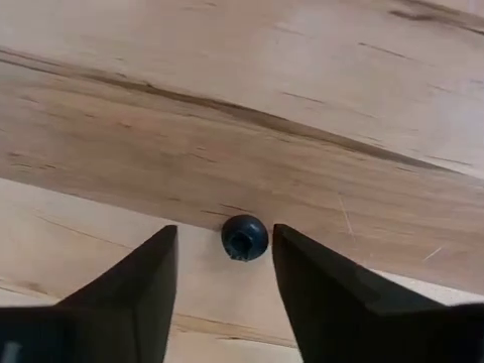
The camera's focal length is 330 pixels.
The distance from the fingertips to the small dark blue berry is 0.004 metres.
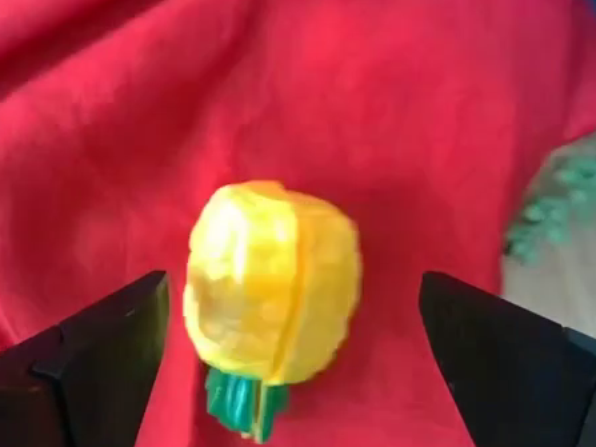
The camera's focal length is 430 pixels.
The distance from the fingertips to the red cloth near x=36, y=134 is 0.090 metres.
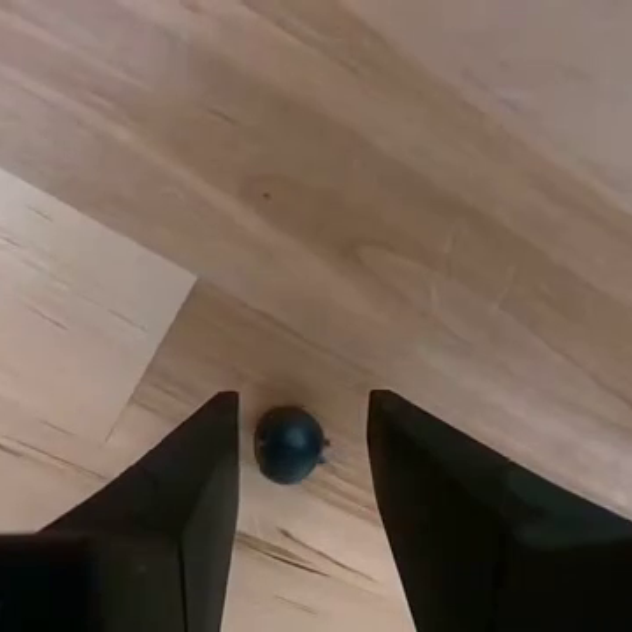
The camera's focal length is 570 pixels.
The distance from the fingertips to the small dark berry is 0.011 metres.
